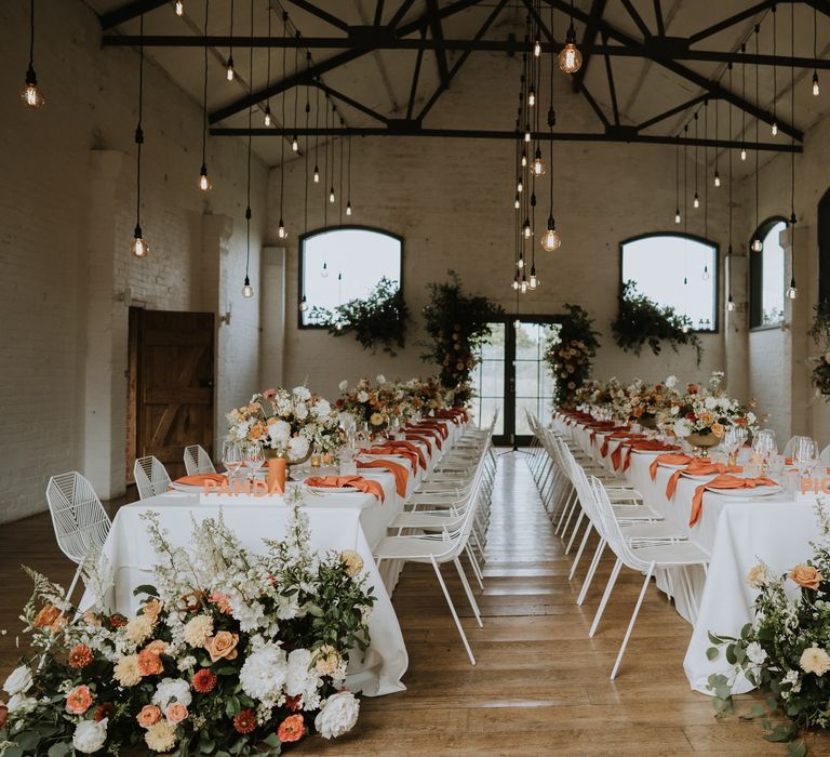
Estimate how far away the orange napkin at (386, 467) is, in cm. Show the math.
Opposite edges: (358, 460), (406, 493)
True size: about 36.7 cm
Size in the image = sqrt((406 - 358)^2 + (493 - 460)^2) = 58 px
Focal length: about 740 px
Depth = focal length * true size / size in the image = 740 * 36.7 / 58 = 468.2 cm
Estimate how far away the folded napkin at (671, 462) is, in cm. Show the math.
Opposite edges: (649, 476), (691, 456)
True size: about 28.5 cm
Size in the image = sqrt((691 - 649)^2 + (476 - 456)^2) = 47 px
Depth = focal length * true size / size in the image = 740 * 28.5 / 47 = 448.7 cm
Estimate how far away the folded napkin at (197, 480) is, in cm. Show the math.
Opposite edges: (174, 483), (227, 476)
True size: about 27.7 cm
Size in the image = sqrt((227 - 174)^2 + (483 - 476)^2) = 53 px
Depth = focal length * true size / size in the image = 740 * 27.7 / 53 = 386.8 cm
